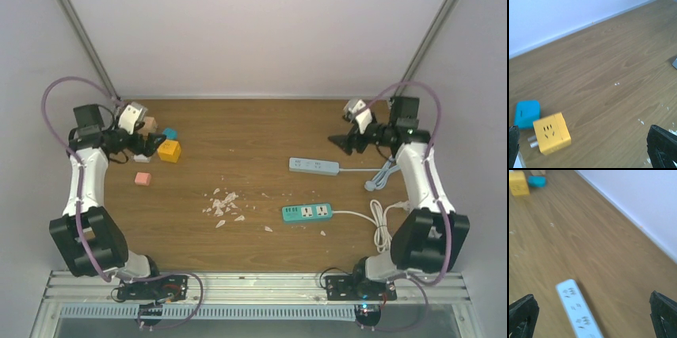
Q1. Based on this photo, what's the distance between the yellow cube near column 552, row 133 and the blue cube near column 526, row 113 (cm)? Roughly is fine.
A1. 10 centimetres.

Q2. Give me the direct distance from pixel column 592, row 154 to pixel column 514, row 70. I need it in cm. Roughly is fine.
A2. 31 centimetres.

Q3. Pixel column 655, row 91 is how far from pixel column 532, row 50 (cm)? Roughly is fine.
A3. 40 centimetres.

Q4. Does the yellow cube near column 552, row 133 fall at a range of less than 10 centimetres from the camera? Answer yes or no.
A4. No.

Q5. Determine whether pixel column 514, row 70 or the blue cube near column 526, row 113 is closer to the camera.
A5. The blue cube near column 526, row 113.

Q6. Which of the two, pixel column 592, row 154 or pixel column 638, row 50, is further from the camera?
A6. Pixel column 638, row 50.

Q7. How far into the scene is pixel column 532, row 50, counting from the camera (cm)? Roughly is fine.
A7. 44 centimetres.

Q8. depth from camera for pixel column 655, row 91
I need it in cm. Roughly is fine.
A8. 41 centimetres.

